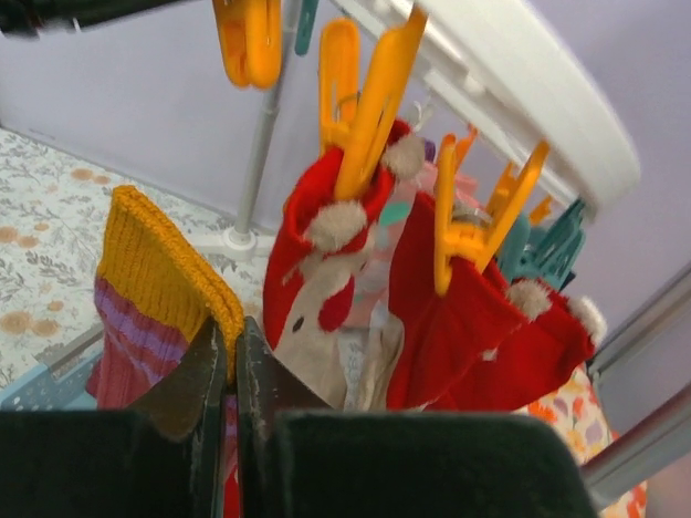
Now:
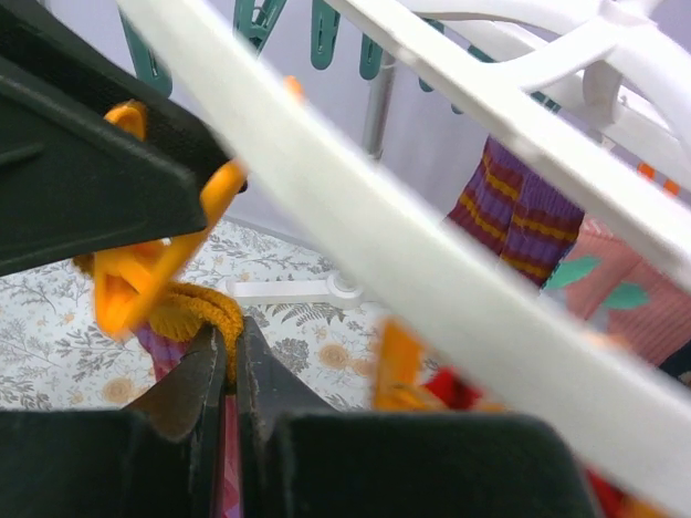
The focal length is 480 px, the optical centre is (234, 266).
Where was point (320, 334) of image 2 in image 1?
hidden
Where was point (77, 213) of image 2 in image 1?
moved
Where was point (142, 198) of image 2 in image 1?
moved
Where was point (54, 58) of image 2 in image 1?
moved
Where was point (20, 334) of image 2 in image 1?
out of view
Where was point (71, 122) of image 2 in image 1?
out of view
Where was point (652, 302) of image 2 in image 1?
hidden
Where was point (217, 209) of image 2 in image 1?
moved
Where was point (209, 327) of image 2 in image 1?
on the gripper
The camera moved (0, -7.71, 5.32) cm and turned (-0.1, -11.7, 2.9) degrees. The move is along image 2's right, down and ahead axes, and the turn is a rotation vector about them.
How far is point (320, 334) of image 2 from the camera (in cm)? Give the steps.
Same point in image 1: hidden, so can't triangulate
Depth by eye ~ 67.2 cm
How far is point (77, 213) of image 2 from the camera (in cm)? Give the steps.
Same point in image 1: it moved, so can't triangulate
Depth by eye ~ 11.0 cm
